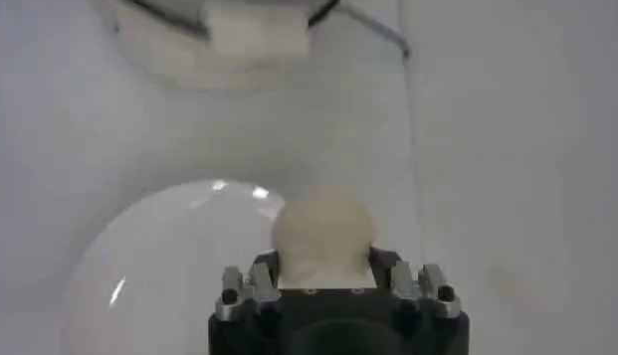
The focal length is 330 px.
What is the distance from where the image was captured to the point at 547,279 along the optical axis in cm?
34.1

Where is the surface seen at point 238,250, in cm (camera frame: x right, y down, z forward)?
(-8.9, 9.1, 40.6)

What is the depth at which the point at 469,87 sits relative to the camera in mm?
438

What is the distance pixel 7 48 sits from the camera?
355 millimetres

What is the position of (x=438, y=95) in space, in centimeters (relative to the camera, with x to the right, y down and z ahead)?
(19.7, -12.4, 49.2)

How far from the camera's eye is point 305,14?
0.894ft

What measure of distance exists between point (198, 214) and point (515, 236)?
0.376 meters

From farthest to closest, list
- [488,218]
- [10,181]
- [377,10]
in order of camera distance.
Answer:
[377,10]
[488,218]
[10,181]

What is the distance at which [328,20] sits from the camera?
20.14 inches

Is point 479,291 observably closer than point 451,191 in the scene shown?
Yes

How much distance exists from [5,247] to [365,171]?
44.0 cm

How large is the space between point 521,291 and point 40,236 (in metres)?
0.537

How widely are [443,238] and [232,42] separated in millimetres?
402

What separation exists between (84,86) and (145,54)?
88mm

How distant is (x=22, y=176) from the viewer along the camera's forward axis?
0.343 metres

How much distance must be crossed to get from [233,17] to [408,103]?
0.375 meters

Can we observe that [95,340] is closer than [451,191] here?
Yes

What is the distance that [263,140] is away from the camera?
17.54 inches

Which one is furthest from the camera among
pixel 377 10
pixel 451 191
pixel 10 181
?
pixel 377 10

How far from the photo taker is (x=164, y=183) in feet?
1.288

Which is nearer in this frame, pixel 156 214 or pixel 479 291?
pixel 156 214

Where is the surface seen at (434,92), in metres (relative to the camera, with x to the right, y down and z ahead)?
(0.193, -0.130, 0.499)

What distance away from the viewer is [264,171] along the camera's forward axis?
0.440m
